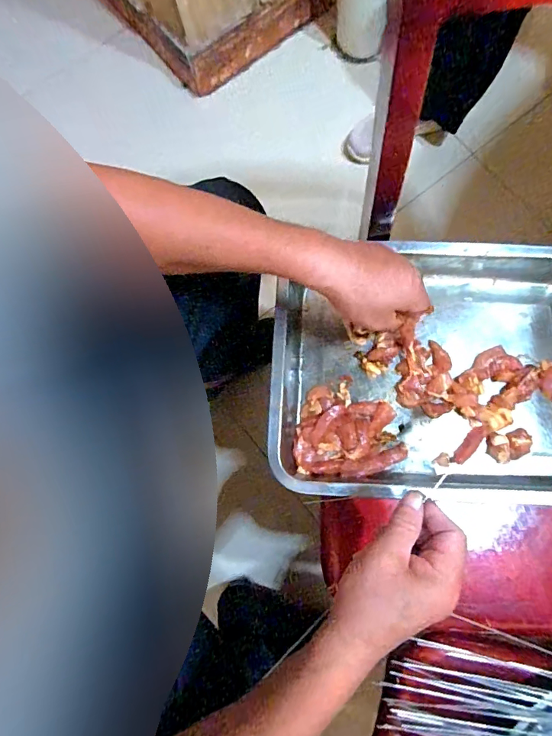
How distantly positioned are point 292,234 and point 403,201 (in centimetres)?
76.1

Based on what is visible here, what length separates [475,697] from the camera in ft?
1.22

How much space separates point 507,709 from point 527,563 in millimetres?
129

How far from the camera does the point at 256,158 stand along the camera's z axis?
1.06 meters

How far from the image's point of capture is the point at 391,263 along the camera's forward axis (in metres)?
0.37

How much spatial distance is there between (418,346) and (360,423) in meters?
0.10

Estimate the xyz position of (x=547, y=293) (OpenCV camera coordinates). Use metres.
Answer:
(0.306, -0.083, 0.463)

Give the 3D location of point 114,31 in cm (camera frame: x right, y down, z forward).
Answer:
(-38.6, -82.1, 113.1)

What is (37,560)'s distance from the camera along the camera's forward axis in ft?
1.69

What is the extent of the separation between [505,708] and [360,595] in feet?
0.76

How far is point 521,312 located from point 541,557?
258 mm

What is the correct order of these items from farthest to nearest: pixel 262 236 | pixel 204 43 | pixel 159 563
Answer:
1. pixel 204 43
2. pixel 159 563
3. pixel 262 236

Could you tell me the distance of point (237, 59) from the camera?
106.3cm

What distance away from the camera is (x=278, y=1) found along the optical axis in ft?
3.41

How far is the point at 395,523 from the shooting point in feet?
1.00

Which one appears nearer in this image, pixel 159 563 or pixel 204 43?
pixel 159 563

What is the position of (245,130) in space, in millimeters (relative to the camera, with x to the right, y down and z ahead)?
(-67, -570, 1077)

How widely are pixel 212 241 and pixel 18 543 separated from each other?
42.2 centimetres

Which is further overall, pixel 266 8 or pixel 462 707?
pixel 266 8

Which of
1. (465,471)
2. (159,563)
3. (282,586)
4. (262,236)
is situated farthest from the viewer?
(282,586)

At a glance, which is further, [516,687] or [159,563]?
[159,563]

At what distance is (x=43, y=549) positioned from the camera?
20.58 inches

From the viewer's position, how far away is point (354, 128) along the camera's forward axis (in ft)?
3.40
